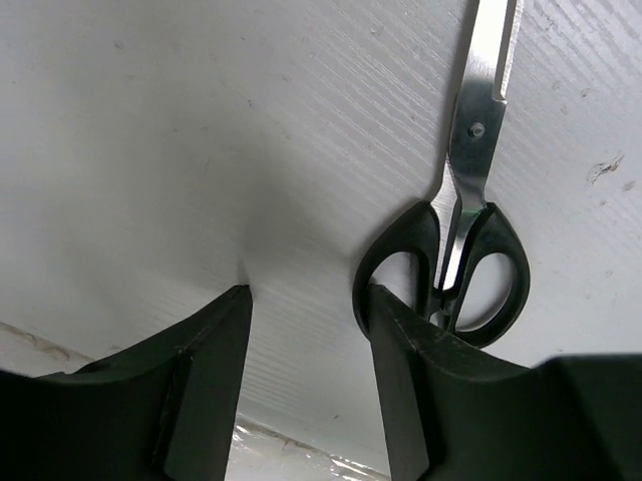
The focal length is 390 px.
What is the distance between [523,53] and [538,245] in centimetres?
6.6

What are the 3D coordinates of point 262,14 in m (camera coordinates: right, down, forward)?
(-0.016, -0.060, 0.101)

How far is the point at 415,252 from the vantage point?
13.7cm

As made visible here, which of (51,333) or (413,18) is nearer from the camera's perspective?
(413,18)

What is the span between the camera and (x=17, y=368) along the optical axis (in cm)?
16.7

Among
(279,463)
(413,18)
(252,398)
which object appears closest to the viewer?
(413,18)

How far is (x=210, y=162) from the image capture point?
0.122m

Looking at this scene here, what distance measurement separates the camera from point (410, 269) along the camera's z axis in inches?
5.68

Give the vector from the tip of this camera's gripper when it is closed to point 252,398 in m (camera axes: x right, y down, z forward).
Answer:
(-0.027, 0.055, 0.033)

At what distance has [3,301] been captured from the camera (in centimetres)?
14.9

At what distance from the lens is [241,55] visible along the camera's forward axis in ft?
0.347

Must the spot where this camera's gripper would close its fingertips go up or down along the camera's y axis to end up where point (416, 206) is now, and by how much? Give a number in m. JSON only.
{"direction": "up", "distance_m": 0.029}

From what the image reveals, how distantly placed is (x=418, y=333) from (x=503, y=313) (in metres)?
0.077

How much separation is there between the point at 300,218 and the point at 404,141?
4.2cm

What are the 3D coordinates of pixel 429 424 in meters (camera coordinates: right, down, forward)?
(0.018, 0.029, 0.065)

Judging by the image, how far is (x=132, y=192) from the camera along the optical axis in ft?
0.415

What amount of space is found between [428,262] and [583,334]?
0.082 meters

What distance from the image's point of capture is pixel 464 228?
13.2 cm

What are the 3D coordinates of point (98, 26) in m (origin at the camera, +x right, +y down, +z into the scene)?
(-0.059, -0.058, 0.102)

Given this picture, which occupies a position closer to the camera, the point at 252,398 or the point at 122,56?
the point at 122,56

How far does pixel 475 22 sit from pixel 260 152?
6.9 cm

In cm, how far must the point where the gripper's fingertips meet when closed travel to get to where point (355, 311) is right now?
2.1

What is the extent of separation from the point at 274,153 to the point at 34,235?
0.090 m

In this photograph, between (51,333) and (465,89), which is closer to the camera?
(465,89)

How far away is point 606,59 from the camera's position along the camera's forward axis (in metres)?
0.108

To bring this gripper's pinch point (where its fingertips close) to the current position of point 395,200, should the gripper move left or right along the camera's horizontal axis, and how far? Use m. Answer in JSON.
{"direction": "right", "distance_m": 0.030}

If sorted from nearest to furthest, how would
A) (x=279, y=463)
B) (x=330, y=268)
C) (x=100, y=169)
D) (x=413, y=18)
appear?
(x=413, y=18) → (x=100, y=169) → (x=330, y=268) → (x=279, y=463)
